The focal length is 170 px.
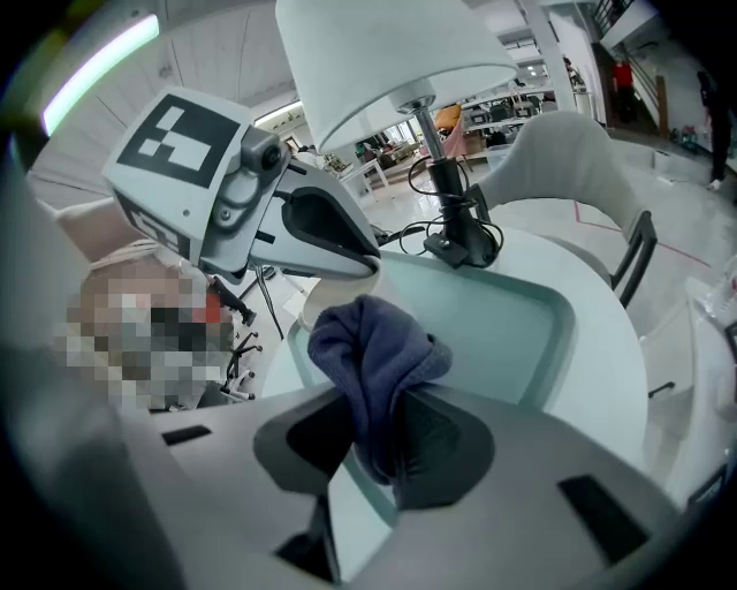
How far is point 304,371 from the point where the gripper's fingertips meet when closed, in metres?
0.163

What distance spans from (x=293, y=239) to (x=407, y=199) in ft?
9.151

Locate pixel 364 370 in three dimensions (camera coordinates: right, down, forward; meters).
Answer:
(-0.005, 0.043, 0.091)

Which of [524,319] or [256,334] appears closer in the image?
[524,319]

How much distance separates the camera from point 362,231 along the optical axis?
0.481 feet

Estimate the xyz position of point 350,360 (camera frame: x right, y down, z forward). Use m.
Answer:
(-0.013, 0.039, 0.096)

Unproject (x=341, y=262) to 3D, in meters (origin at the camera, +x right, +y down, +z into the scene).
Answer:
(-0.025, -0.024, 0.134)

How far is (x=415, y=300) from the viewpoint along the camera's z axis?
224mm

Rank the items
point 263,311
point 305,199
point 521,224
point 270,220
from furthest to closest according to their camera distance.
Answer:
point 263,311
point 521,224
point 305,199
point 270,220

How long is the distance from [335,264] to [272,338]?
2065 millimetres

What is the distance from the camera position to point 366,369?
9.1cm

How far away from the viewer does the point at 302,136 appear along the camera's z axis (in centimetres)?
308.8

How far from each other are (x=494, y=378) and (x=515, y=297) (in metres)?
0.089

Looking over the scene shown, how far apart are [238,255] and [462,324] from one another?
0.198 metres

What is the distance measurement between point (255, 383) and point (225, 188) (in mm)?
1981

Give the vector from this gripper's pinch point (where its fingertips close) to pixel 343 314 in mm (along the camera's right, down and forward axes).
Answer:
(-12, -40, 2)

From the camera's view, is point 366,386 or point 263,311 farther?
point 263,311

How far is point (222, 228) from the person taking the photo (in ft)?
0.274

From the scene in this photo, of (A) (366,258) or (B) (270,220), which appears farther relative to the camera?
(A) (366,258)

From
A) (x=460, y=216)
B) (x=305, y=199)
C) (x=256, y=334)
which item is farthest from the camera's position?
(x=256, y=334)

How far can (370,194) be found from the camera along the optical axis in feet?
10.468

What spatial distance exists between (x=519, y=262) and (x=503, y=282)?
4.7cm

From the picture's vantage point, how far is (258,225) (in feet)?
0.322

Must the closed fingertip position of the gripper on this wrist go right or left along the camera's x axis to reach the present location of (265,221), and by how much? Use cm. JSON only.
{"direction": "left", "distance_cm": 6.6}

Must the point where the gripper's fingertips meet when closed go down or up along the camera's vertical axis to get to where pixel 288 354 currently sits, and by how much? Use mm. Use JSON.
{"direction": "down", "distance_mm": 54}

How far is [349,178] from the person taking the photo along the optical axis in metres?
2.371

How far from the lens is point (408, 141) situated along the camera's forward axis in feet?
11.301
